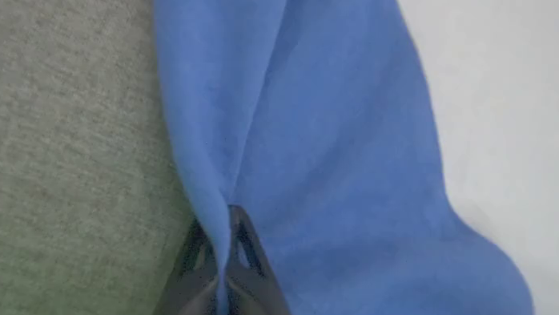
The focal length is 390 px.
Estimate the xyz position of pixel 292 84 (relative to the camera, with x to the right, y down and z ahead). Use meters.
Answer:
(0.003, -0.019, 0.110)

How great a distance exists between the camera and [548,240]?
0.501 ft

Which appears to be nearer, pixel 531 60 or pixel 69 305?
pixel 69 305

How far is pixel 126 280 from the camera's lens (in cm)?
9.1

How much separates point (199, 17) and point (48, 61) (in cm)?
3.9

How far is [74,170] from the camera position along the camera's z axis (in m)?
0.088

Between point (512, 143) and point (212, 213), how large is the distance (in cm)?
11.2

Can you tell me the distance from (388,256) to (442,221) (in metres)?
0.024

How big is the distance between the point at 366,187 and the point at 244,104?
0.138 feet

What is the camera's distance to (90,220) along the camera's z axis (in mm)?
88

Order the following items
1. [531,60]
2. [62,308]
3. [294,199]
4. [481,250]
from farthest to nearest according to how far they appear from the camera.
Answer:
[531,60] → [481,250] → [294,199] → [62,308]

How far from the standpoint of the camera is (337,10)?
0.116 metres

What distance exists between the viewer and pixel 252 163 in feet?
0.338

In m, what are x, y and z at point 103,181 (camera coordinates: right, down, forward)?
(-0.043, 0.006, 0.091)

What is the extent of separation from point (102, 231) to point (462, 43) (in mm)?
127

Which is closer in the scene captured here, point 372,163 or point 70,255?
point 70,255

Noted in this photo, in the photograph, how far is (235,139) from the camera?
10.0cm

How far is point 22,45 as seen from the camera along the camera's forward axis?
8.6 cm

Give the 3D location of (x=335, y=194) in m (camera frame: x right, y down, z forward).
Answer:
(0.015, 0.010, 0.112)

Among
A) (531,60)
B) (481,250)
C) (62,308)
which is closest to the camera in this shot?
(62,308)

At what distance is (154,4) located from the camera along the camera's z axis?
97 millimetres

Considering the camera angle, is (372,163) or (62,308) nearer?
(62,308)

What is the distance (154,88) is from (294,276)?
0.062 m
